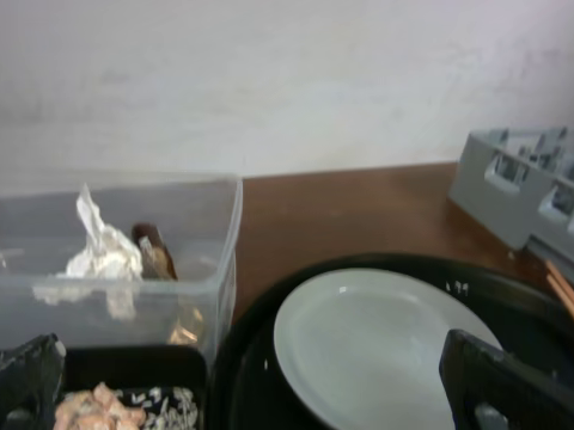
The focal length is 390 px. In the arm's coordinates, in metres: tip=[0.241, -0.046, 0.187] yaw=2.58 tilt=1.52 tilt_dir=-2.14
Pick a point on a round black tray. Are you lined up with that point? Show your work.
Round black tray: pixel (252, 401)
Spot straight below the gripper: below the image
Gap right in the image ~ 0.002 m
Gap up in the image ~ 0.123 m
Image right, in the arm's axes = (cos(yaw), sin(yaw)) = (cos(2.58), sin(2.58)) = (-0.846, 0.533)
Image up, in the arm's axes = (-sin(yaw), cos(yaw)) = (-0.533, -0.846)
Move = gap right * image right + gap up * image up = 0.002 * (-0.846, 0.533) + 0.123 * (-0.533, -0.846) = (-0.067, -0.103) m
New position = tip + move = (0.241, -0.046) + (-0.067, -0.103) = (0.174, -0.149) m
Length of the move = sqrt((-0.067)**2 + (-0.103)**2) = 0.123 m
Lined up (within 0.02 m)? 0.123 >= 0.02, so no
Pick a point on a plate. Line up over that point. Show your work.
Plate: pixel (365, 320)
Spot straight below the gripper: below the image
Gap right in the image ~ 0.107 m
Gap up in the image ~ 0.206 m
Image right, in the arm's axes = (cos(yaw), sin(yaw)) = (cos(2.58), sin(2.58)) = (-0.846, 0.533)
Image up, in the arm's axes = (-sin(yaw), cos(yaw)) = (-0.533, -0.846)
Move = gap right * image right + gap up * image up = 0.107 * (-0.846, 0.533) + 0.206 * (-0.533, -0.846) = (-0.200, -0.117) m
New position = tip + move = (0.241, -0.046) + (-0.200, -0.117) = (0.041, -0.163) m
Length of the move = sqrt((-0.200)**2 + (-0.117)**2) = 0.232 m
Lined up to begin with (within 0.02 m)? 0.232 >= 0.02, so no
